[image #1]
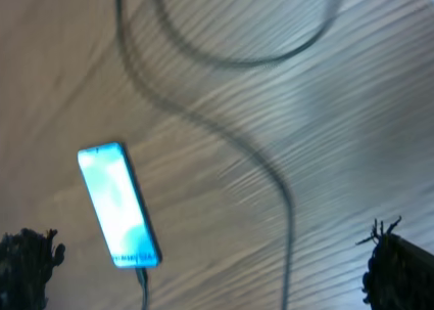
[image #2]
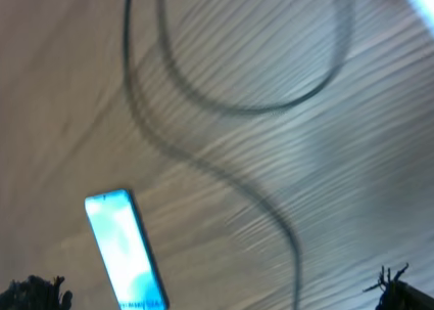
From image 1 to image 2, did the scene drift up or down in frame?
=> Down
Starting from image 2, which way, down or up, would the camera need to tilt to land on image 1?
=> Down
